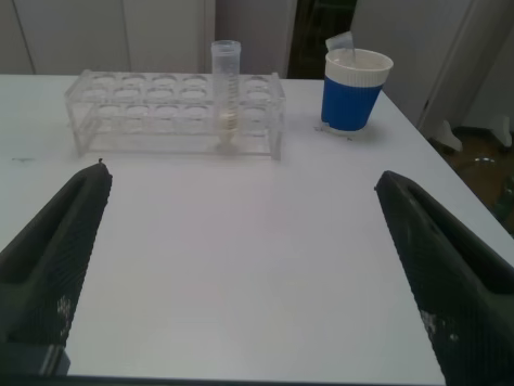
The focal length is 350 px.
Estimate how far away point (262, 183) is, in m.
0.378
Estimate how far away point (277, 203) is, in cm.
35.5
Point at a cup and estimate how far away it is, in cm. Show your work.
Pixel: (358, 69)
Edge pixels: (353, 132), (360, 49)
Span in pixels = √((360 - 353)² + (132 - 49)²) = 83 px
Real span ≈ 10.3 cm
Distance = focal length · real span / span in pixels = 350 · 10.3 / 83 = 43.4 cm
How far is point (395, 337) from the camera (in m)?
0.246
